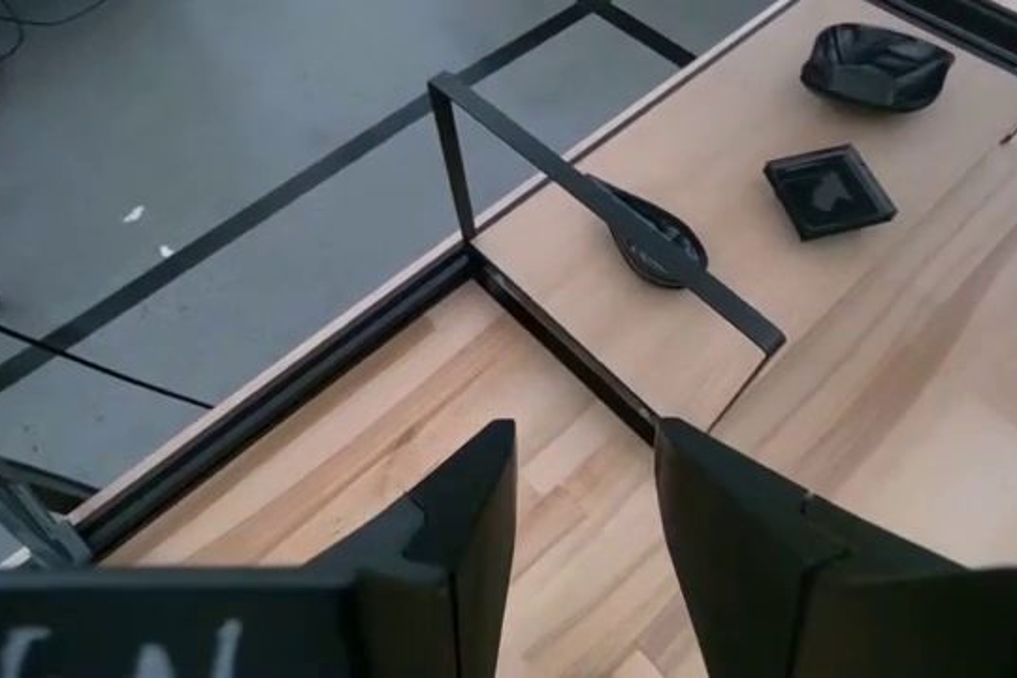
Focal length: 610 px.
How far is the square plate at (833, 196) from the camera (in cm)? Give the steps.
Real size ≈ 6.1 cm
Edges: (782, 201), (876, 181)
Apparent size = √((876 − 782)² + (201 − 181)²) = 96 px
Distance = focal length × real size ÷ apparent size = 610 × 6.1 ÷ 96 = 38.8 cm
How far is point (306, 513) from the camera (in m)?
0.377
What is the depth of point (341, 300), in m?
1.421
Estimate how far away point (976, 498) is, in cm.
36.3
